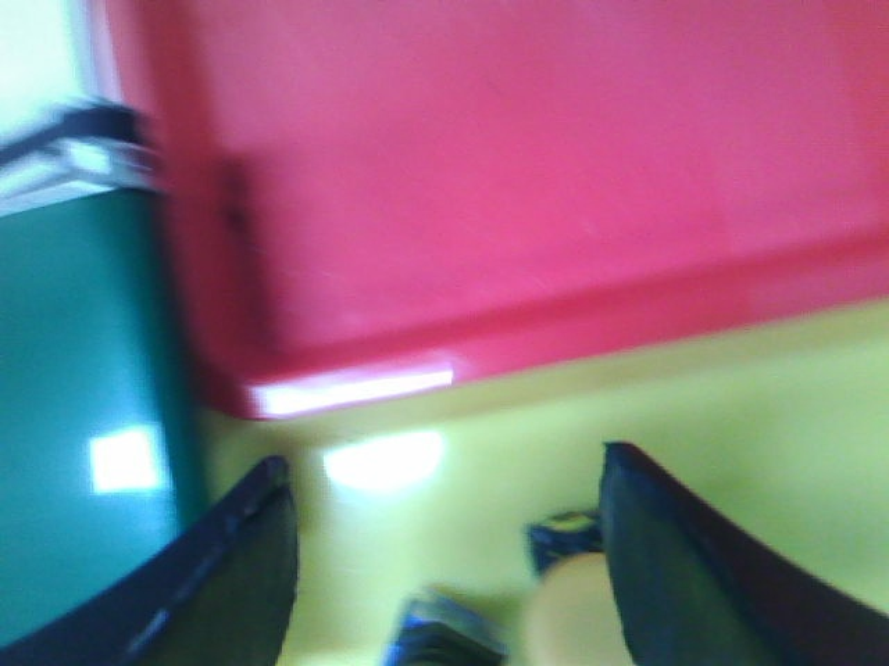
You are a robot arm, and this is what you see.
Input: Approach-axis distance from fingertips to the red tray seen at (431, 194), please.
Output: 162 millimeters
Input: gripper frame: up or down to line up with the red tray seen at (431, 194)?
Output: up
